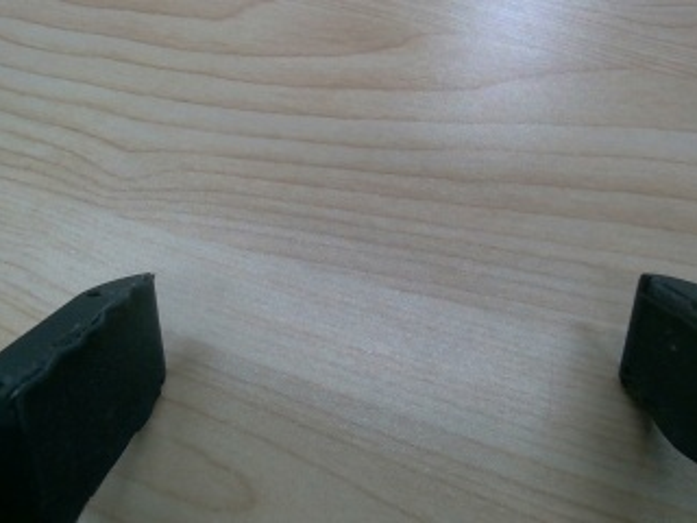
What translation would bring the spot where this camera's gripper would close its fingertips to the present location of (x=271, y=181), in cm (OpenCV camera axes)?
(-2.9, -2.6, 0.6)

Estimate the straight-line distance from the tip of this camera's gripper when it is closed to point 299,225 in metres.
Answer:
0.026

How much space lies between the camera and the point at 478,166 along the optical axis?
120 mm

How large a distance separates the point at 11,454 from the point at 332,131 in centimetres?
9.7

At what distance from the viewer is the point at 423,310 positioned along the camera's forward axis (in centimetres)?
10.3

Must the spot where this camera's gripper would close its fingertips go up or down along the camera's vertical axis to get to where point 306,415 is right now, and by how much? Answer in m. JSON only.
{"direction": "down", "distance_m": 0.024}

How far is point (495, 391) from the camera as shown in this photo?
0.095 meters

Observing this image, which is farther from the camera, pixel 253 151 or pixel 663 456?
pixel 253 151

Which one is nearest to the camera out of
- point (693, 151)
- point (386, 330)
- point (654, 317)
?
point (654, 317)

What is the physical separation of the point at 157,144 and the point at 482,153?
85mm

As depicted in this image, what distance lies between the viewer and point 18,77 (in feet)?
0.445

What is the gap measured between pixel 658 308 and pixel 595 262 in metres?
0.035

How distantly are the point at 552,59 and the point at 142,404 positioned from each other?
0.455 feet

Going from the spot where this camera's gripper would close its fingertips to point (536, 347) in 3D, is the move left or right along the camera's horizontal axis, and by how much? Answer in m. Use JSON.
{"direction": "right", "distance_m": 0.030}

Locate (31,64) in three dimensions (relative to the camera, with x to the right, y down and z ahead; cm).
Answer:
(-9.3, -5.8, 13.8)

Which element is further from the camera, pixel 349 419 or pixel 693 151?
pixel 693 151

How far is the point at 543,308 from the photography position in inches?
4.06

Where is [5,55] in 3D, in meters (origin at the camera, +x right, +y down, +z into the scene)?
(-0.102, -0.061, 0.140)

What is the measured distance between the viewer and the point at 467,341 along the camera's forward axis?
0.328ft

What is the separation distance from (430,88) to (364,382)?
0.084m

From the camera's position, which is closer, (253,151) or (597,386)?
(597,386)

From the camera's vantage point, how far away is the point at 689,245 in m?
0.110

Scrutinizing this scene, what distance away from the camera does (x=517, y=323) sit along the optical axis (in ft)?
0.334

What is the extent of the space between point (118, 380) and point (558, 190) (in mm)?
104

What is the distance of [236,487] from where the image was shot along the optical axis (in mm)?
88

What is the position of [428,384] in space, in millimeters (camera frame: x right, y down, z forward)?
(16, 25, 96)

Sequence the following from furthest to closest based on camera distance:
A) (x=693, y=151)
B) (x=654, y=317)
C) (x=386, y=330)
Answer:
1. (x=693, y=151)
2. (x=386, y=330)
3. (x=654, y=317)
